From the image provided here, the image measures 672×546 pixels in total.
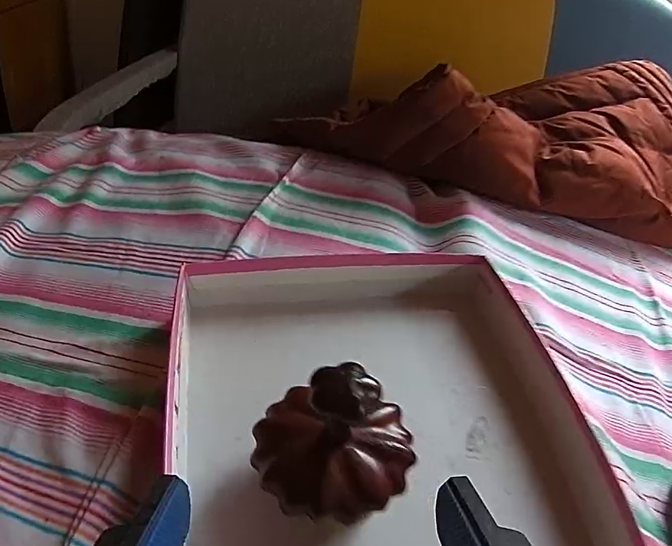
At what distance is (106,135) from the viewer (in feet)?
1.502

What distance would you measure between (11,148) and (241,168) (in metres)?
0.323

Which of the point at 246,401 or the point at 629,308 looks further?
the point at 629,308

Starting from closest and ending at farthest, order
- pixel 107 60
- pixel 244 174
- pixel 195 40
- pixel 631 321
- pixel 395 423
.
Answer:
pixel 395 423 → pixel 631 321 → pixel 244 174 → pixel 195 40 → pixel 107 60

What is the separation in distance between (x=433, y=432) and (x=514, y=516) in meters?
0.057

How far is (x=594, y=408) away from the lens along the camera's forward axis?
240mm

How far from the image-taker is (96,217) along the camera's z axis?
0.344m

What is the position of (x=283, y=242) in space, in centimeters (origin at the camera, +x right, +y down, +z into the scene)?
(-3.6, -2.2, 32.7)

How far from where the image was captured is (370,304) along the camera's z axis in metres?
0.282

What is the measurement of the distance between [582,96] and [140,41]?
0.925 m

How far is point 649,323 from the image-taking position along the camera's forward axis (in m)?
0.326

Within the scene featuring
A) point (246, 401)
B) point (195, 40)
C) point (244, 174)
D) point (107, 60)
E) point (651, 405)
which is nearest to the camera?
point (246, 401)

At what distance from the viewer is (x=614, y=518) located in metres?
0.161

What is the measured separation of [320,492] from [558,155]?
1.314ft

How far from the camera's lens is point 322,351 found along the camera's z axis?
0.819 ft

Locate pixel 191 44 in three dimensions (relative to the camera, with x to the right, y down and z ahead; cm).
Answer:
(-29.5, -50.3, 89.6)

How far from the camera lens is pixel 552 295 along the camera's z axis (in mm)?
326

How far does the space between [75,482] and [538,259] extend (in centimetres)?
35.5

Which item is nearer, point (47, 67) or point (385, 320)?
point (385, 320)

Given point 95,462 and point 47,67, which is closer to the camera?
point 95,462

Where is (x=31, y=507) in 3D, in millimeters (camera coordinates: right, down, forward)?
(-139, 100, 160)

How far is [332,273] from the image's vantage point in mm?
274

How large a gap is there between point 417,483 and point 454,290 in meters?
0.134
